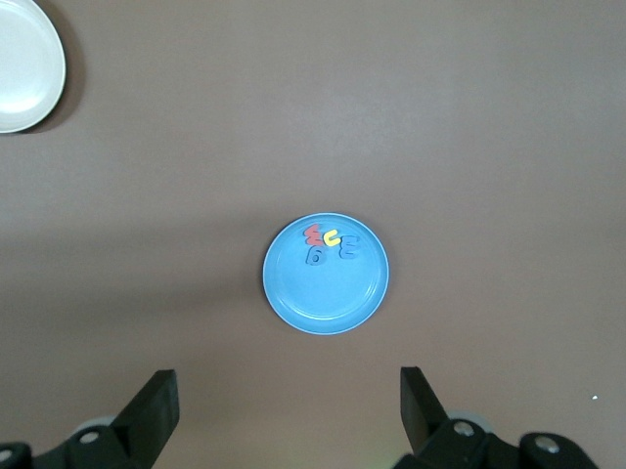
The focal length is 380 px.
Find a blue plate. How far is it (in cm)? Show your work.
Pixel: (327, 264)
Opposite edges: (263, 273), (388, 273)
Size in pixels = 388 - 263 = 125 px
Physical size ≈ 19.7 cm
Depth = focal length · physical size / size in pixels = 380 · 19.7 / 125 = 59.9 cm
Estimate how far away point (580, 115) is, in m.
0.59
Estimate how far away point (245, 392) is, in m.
0.65
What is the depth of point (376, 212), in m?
0.60
